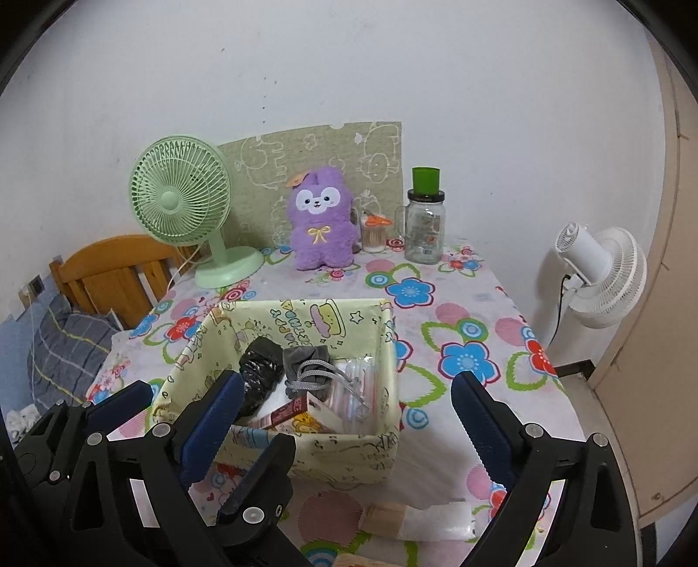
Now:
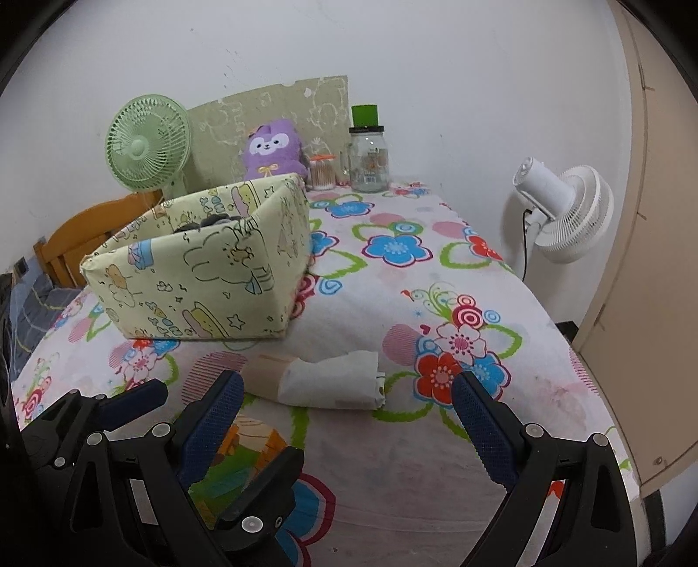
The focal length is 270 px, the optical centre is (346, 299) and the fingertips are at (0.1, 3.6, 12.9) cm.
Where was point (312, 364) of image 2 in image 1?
[421, 512]
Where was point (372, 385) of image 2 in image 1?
[469, 529]
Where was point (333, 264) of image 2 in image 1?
[415, 387]
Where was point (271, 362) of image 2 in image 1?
[389, 513]
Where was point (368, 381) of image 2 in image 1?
[465, 526]
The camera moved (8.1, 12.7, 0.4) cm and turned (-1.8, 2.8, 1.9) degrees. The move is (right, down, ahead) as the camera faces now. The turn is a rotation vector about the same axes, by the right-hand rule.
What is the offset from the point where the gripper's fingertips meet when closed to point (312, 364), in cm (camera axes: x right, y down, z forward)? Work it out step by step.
In image 1: (421, 512)
Lens distortion: too large to triangulate
Depth ~ 16.6 cm
Right of the camera ~ -2.2 cm
Down from the camera ~ 4.1 cm
From the fingertips = (right, down, depth) - fingertips = (-2.2, 4.1, 16.6) - (0.1, 3.6, 12.9) = (-2.3, 0.5, 3.7) cm
Between the fingers? no
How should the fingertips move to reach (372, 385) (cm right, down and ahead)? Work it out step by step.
In image 1: (469, 529)
Lens distortion: too large to triangulate
Depth ~ 14.3 cm
Right of the camera ~ 1.4 cm
Down from the camera ~ 4.8 cm
From the fingertips = (right, down, depth) - fingertips = (1.4, 4.8, 14.3) - (0.1, 3.6, 12.9) = (1.3, 1.2, 1.4) cm
Between the fingers? maybe
